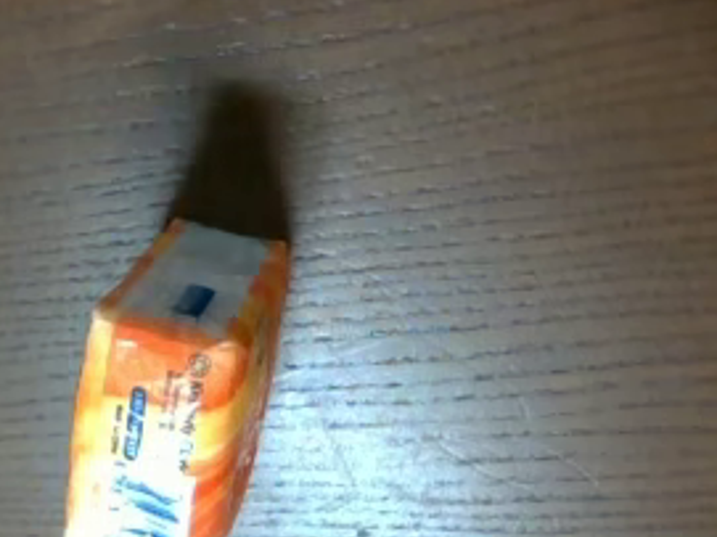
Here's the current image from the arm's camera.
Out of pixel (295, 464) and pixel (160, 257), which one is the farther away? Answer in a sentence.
It would be pixel (295, 464).
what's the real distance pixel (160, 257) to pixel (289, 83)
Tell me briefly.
About 4 cm.
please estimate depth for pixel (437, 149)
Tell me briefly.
Somewhere near 17 cm.
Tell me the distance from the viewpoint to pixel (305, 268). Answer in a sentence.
I'd estimate 18 cm.
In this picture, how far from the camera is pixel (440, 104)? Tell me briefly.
17 cm or so.
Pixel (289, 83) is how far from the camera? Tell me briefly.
17 cm.
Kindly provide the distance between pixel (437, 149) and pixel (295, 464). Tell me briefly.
About 8 cm apart.
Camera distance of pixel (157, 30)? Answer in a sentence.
The depth is 16 cm.
